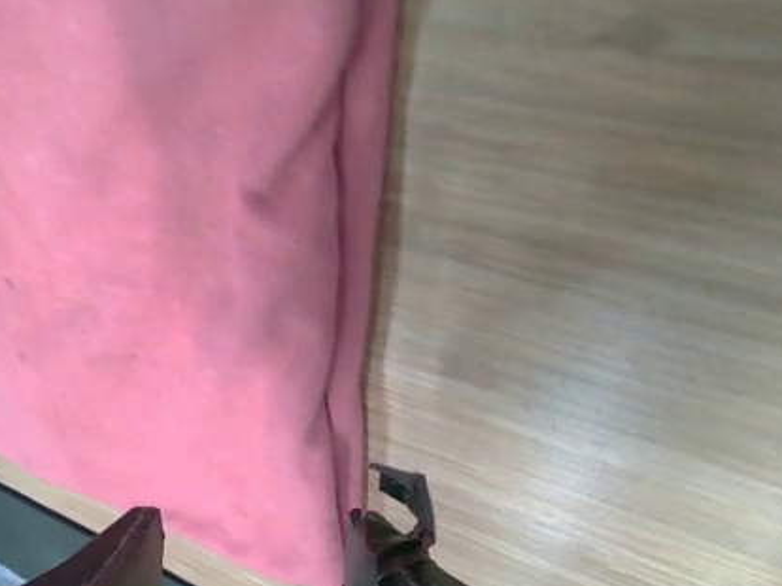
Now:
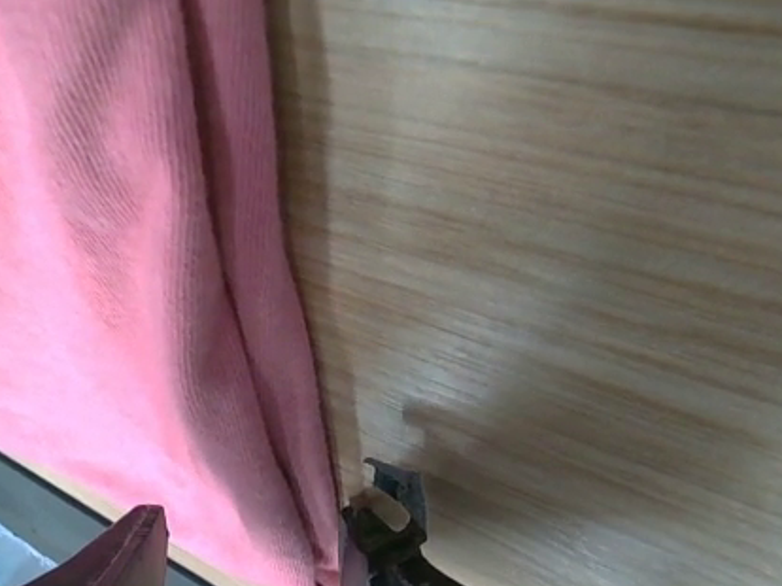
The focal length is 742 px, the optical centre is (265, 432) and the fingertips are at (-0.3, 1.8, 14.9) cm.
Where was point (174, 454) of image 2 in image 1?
[251, 490]
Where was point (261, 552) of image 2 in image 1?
[309, 560]
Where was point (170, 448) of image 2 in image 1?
[249, 486]
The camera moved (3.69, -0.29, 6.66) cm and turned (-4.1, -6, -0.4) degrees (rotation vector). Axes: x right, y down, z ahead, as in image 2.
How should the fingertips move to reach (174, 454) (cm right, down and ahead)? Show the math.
Match in image 1: (251, 490)
Lens distortion: small
With the camera's turn undone = (251, 490) rotated by (4.1, 6, 0.4) degrees = (329, 437)
Shift in x = 329 − 174 = 155 px
Pixels from centre = 329 − 265 = 64 px
Depth = (focal length × move right − pixels from centre × move ahead) / shift = (742 × 3.69 − 64 × 6.66) / 155 = (2737.98 − 426.24) / 155 = 2311.74 / 155 = 14.9 cm
Right of the camera = (x − centre x) × depth / focal length = (174 − 265) × 14.9 / 742 = -1.8 cm
Down from the camera = (y − centre y) × depth / focal length = (454 − 432) × 14.9 / 742 = 0.4 cm
From the fingertips = (right, down, depth) − fingertips = (-1.8, 0.4, 14.9) − (-0.3, 1.8, 14.9) = (-1.5, -1.4, 0.0) cm
Between the fingers? maybe
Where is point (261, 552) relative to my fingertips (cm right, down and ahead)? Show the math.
Match in image 1: (309, 560)
Lens distortion: small
With the camera's turn undone = (309, 560) rotated by (4.1, 6, 0.4) degrees = (386, 508)
Shift in x = 386 − 261 = 125 px
Pixels from centre = 386 − 265 = 121 px
Depth = (focal length × move right − pixels from centre × move ahead) / shift = (742 × 3.69 − 121 × 6.66) / 125 = (2737.98 − 805.86) / 125 = 1932.12 / 125 = 15.5 cm
Right of the camera = (x − centre x) × depth / focal length = (261 − 265) × 15.5 / 742 = -0.1 cm
Down from the camera = (y − centre y) × depth / focal length = (552 − 432) × 15.5 / 742 = 2.5 cm
From the fingertips = (right, down, depth) − fingertips = (-0.1, 2.5, 15.5) − (-0.3, 1.8, 14.9) = (0.2, 0.7, 0.6) cm
Between the fingers? yes
